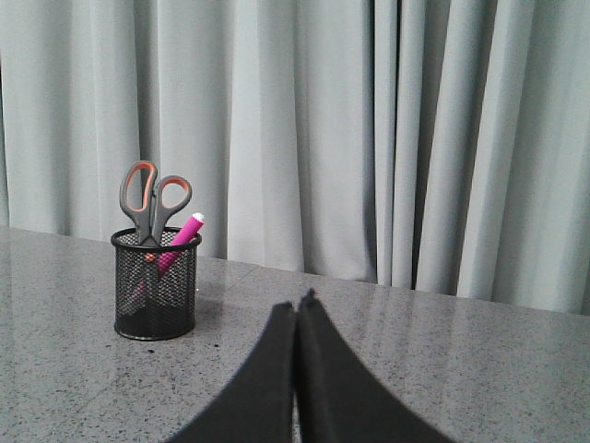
The depth gap between point (359, 371) and the farther point (378, 67) is 0.569 m.
The scene depth at point (420, 100) is 0.653 m.
Measured point to point, point (359, 371) and point (378, 67) are 0.624 m apart.
